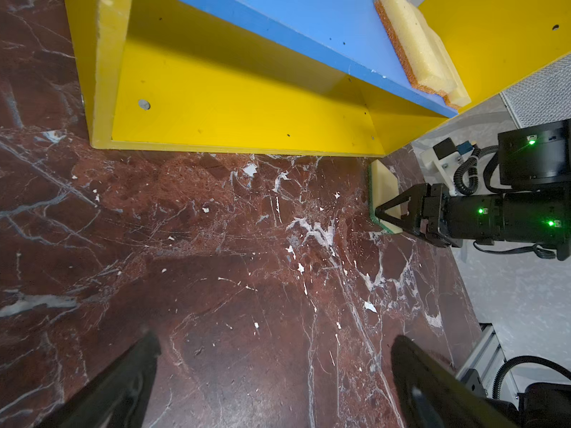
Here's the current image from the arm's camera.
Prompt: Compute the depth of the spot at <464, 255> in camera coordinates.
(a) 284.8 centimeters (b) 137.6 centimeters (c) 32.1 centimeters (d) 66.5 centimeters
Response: (d)

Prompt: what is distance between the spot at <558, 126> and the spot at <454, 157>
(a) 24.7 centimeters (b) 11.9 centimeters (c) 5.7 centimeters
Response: (b)

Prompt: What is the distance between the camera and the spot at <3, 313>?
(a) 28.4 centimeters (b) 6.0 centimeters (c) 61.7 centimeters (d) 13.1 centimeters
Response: (d)

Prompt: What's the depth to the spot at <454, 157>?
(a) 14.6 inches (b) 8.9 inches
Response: (a)

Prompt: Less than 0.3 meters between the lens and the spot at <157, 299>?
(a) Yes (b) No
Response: (a)

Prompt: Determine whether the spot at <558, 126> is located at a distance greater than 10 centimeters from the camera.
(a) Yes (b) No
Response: (a)

